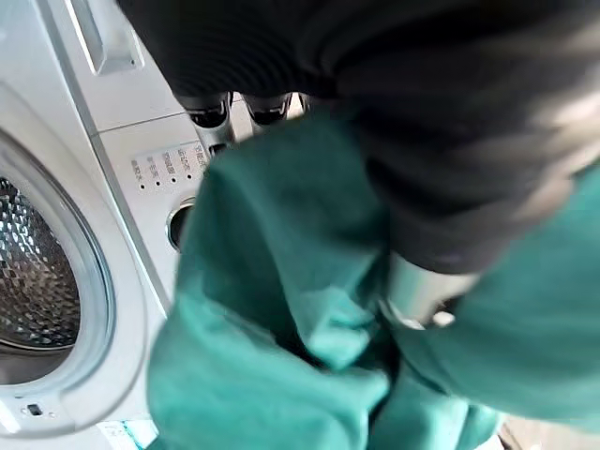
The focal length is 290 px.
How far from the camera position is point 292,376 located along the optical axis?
0.097 m

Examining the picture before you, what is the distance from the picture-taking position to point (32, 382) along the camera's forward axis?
34.5 centimetres

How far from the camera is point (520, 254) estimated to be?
78mm

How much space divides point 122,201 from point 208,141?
17.5 centimetres

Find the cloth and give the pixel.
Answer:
(282, 282)

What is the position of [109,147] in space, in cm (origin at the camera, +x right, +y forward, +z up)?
(-16.3, 24.2, 7.8)

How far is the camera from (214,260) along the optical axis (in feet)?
0.323

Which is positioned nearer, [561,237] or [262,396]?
[561,237]

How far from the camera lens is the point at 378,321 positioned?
4.15 inches

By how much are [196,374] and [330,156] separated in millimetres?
84

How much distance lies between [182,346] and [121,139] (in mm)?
216

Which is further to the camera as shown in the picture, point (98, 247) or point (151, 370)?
point (98, 247)

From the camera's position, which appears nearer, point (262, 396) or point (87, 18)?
point (262, 396)

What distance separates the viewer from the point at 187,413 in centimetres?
10.4

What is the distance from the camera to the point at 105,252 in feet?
0.913

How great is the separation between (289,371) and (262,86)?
0.086 metres

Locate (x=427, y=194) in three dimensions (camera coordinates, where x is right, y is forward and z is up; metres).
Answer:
(0.025, 0.061, 0.010)

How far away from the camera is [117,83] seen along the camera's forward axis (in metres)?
0.227
